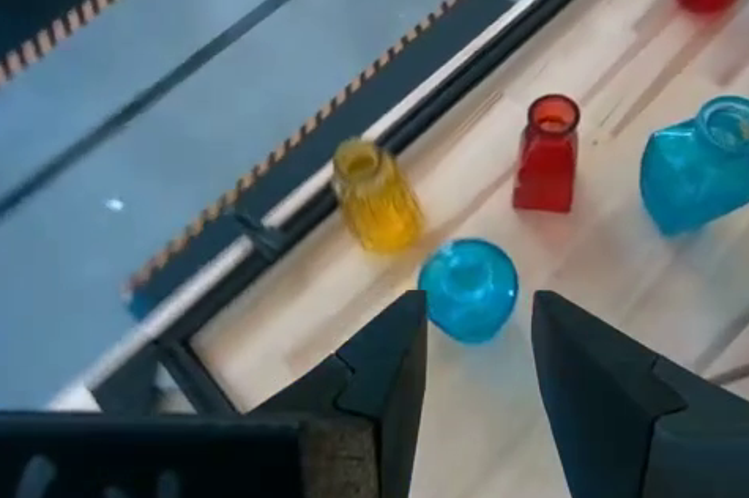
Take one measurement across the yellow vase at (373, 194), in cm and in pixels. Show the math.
Real size ≈ 5.4 cm
Edges: (341, 208), (406, 182)
Size in pixels = √((406 - 341)² + (208 - 182)²) = 70 px
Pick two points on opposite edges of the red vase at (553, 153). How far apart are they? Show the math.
Real size ≈ 4.2 cm
Edges: (521, 149), (576, 156)
Size in pixels = √((576 - 521)² + (156 - 149)²) = 55 px
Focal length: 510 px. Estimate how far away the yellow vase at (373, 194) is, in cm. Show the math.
Distance from the camera = focal length · real size / size in pixels = 510 · 5.4 / 70 = 39.3 cm
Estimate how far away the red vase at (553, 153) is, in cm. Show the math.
Distance from the camera = focal length · real size / size in pixels = 510 · 4.2 / 55 = 38.9 cm
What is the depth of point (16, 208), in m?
1.591
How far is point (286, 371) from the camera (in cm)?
42.0
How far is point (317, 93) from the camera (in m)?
1.642
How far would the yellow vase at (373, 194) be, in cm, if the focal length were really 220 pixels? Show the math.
Distance from the camera = focal length · real size / size in pixels = 220 · 5.4 / 70 = 17.0 cm
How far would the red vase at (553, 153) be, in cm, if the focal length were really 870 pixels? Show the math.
Distance from the camera = focal length · real size / size in pixels = 870 · 4.2 / 55 = 66.4 cm
